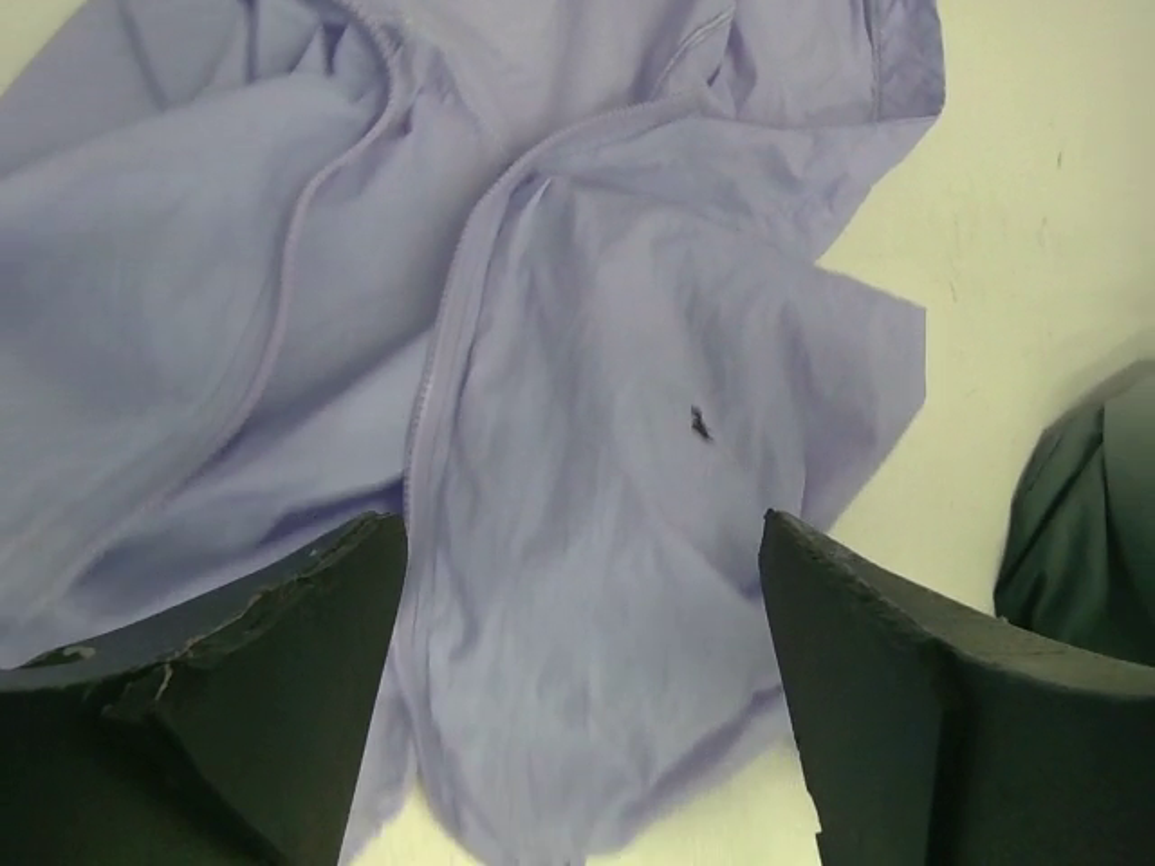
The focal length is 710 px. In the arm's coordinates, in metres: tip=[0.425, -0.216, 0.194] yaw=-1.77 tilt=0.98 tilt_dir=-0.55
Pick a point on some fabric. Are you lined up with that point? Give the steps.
Fabric: at (242, 184)
Spot straight below the gripper: (422, 492)
Offset right in the picture ≈ -0.064 m
Offset up in the picture ≈ 0.111 m
Picture right, in the arm's axes = (cos(yaw), sin(yaw)) = (cos(-1.77), sin(-1.77)) = (-0.198, -0.980)
Picture up, in the arm's axes = (-sin(yaw), cos(yaw)) = (0.980, -0.198)
Move = offset right × picture right + offset up × picture up = -0.064 × (-0.198, -0.980) + 0.111 × (0.980, -0.198) = (0.121, 0.041) m
New position = tip + move = (0.425, -0.216) + (0.121, 0.041) = (0.546, -0.175) m
Distance to move = √(0.121² + 0.041²) = 0.128 m
Lined up (within 0.02 m)? 0.128 ≥ 0.02, so no
